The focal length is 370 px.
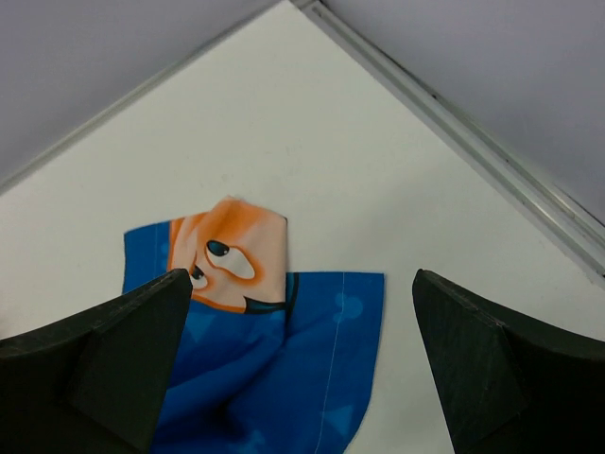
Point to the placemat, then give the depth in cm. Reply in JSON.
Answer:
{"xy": [275, 379], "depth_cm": 37.2}

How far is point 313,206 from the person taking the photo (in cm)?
44.4

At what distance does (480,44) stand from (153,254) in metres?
0.45

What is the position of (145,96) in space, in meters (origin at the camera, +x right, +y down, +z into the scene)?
(-0.252, -0.212, 0.606)

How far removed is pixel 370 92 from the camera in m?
0.49

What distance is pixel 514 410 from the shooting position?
0.251 ft

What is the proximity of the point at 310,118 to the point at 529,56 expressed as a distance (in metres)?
0.25

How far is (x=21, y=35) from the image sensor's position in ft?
1.60

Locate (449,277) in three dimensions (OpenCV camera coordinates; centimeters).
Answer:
(15.2, 5.2, 37.5)

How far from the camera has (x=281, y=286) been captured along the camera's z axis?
1.318ft

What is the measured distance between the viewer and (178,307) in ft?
0.45

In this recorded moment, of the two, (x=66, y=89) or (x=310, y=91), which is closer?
(x=310, y=91)

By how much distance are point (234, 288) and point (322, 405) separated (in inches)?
5.70

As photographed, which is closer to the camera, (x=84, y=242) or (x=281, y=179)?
(x=281, y=179)

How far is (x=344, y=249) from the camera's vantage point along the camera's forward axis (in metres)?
0.41

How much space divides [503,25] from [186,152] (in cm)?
40.6

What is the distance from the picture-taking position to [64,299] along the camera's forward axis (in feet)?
1.60

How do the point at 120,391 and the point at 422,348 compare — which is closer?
the point at 120,391
